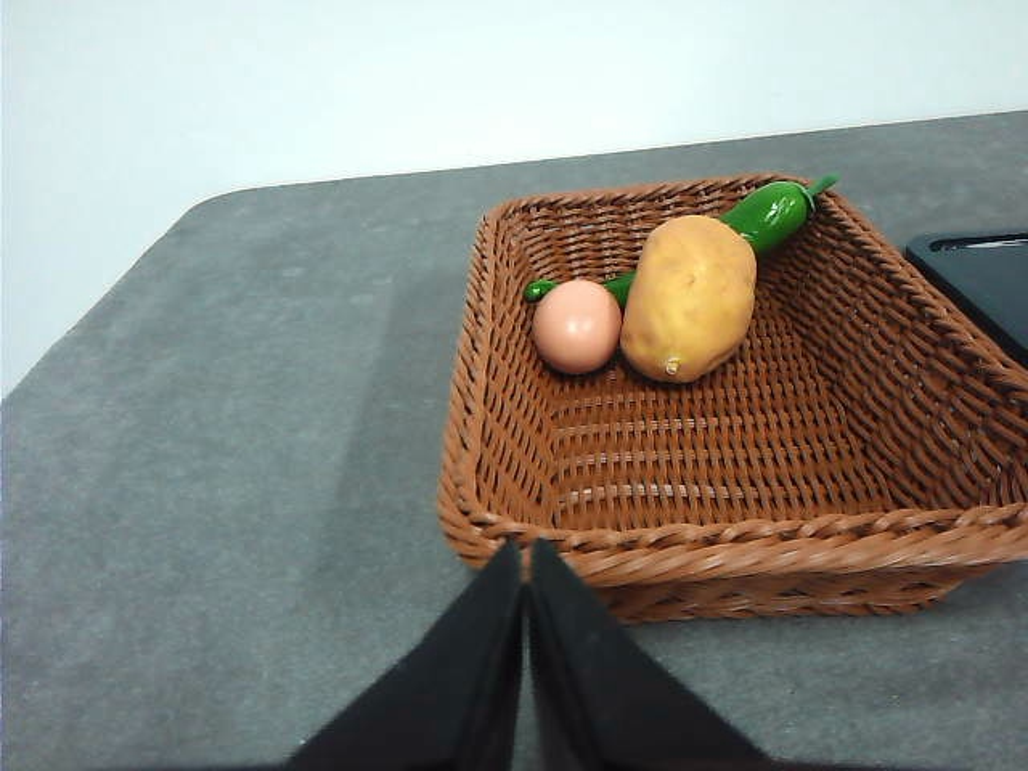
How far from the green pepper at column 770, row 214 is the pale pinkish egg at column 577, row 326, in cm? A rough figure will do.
About 13 cm apart.

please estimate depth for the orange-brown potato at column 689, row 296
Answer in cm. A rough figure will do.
That's 31 cm.

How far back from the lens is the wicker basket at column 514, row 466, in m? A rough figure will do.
Roughly 0.27 m.

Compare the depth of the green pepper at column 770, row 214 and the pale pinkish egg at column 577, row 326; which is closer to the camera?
The pale pinkish egg, it seems.

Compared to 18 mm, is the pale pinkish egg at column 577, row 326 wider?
Yes

